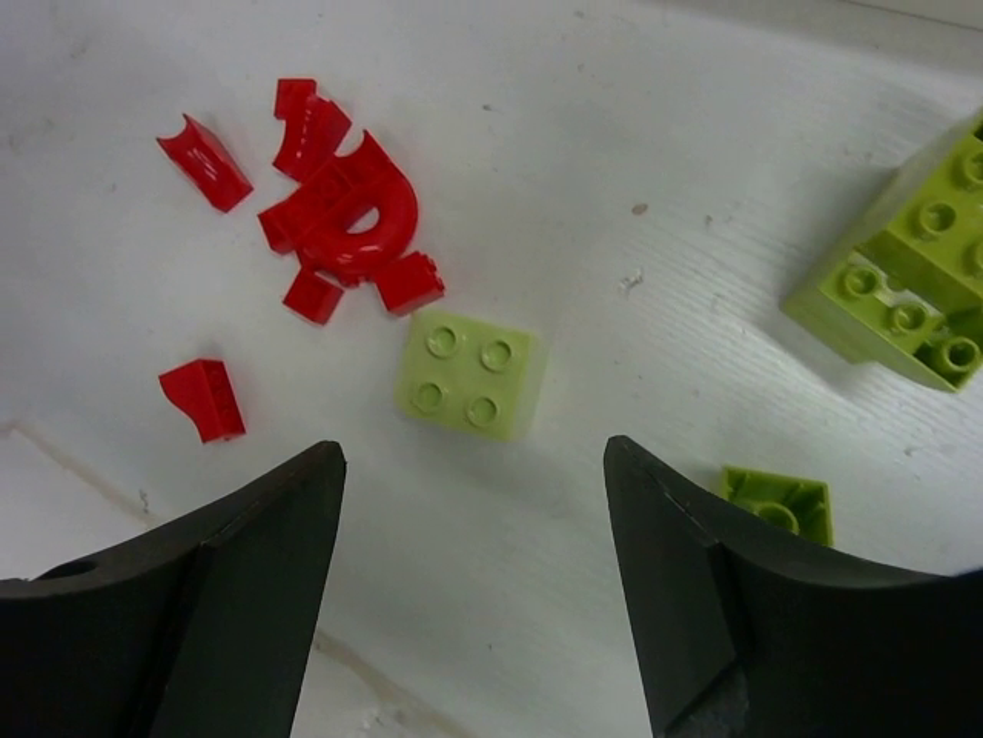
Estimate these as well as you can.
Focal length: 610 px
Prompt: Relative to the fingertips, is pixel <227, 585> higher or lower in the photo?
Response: lower

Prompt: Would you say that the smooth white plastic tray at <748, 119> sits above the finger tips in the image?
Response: yes

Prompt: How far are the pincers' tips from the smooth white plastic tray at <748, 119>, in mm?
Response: around 160 millimeters

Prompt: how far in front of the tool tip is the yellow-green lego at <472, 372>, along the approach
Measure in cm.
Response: around 2.8 centimeters

